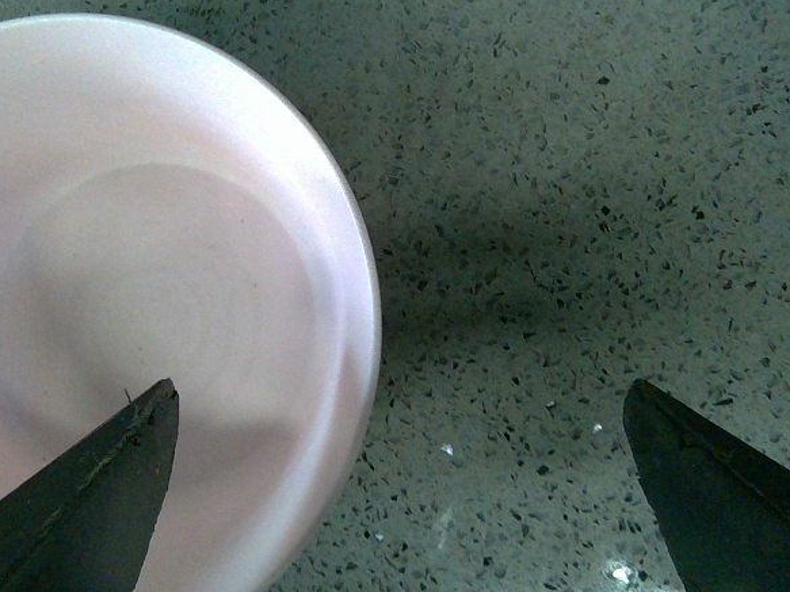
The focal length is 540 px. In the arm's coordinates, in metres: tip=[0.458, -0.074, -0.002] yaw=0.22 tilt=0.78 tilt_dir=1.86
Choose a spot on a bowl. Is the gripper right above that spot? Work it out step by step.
Bowl: at (126, 282)
Where the gripper would land: (396, 400)
Error right in the picture ≈ -0.068 m
Error up in the picture ≈ 0.029 m
Picture right, in the arm's axes = (cos(yaw), sin(yaw)) = (cos(0.22), sin(0.22)) = (0.976, 0.218)
Picture up, in the arm's axes = (-sin(yaw), cos(yaw)) = (-0.218, 0.976)
Move = error right × picture right + error up × picture up = -0.068 × (0.976, 0.218) + 0.029 × (-0.218, 0.976) = (-0.073, 0.013) m
Target = tip + move = (0.458, -0.074) + (-0.073, 0.013) = (0.385, -0.061) m
Length of the move = √((-0.073)² + 0.013²) = 0.074 m
Lined up (within 0.02 m)? 0.074 ≥ 0.02, so no
